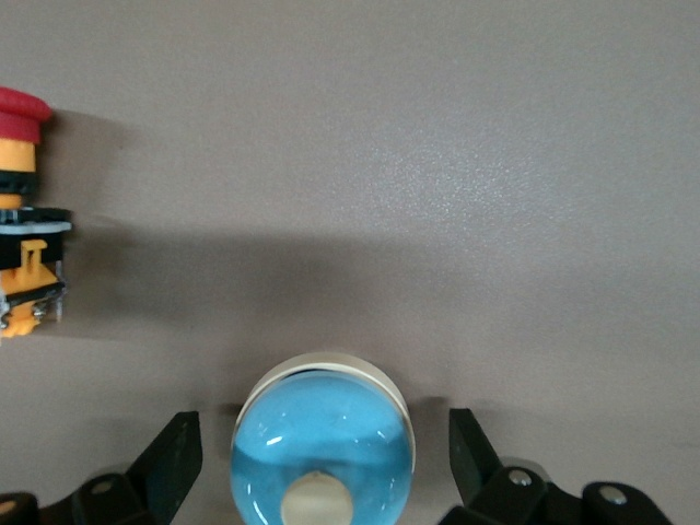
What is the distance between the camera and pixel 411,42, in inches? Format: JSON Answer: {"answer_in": 5.7}
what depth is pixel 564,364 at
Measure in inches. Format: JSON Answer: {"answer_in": 6.1}
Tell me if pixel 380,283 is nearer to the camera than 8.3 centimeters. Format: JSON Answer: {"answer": false}
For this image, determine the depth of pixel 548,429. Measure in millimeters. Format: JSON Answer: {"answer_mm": 156}
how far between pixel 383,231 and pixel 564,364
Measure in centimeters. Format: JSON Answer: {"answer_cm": 8.3}
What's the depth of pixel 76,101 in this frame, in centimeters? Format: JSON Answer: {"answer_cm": 14.5}
